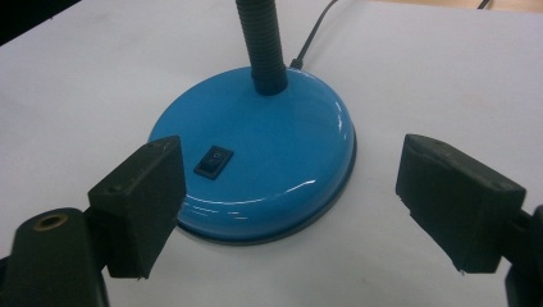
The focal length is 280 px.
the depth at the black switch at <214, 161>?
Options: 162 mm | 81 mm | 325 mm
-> 162 mm
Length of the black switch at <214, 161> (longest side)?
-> 20 mm
